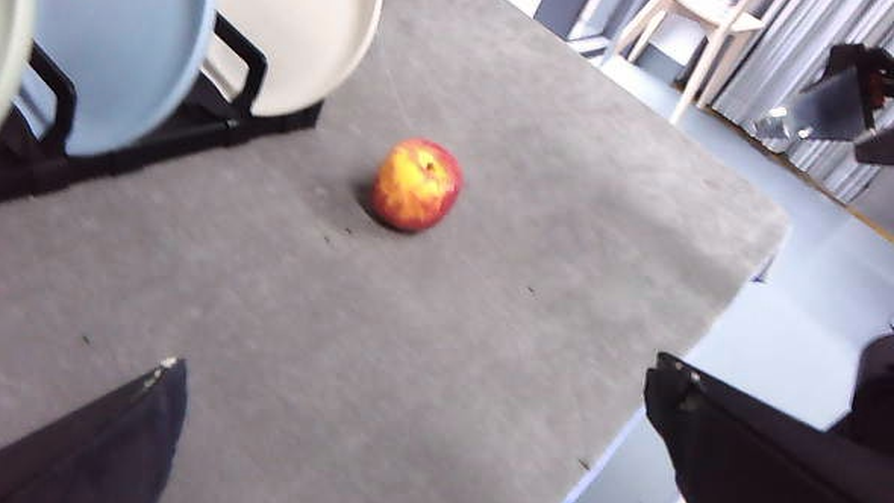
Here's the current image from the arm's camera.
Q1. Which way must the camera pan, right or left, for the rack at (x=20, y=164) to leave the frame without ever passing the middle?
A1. Right.

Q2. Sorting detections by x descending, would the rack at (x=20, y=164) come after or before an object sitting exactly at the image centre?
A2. After.

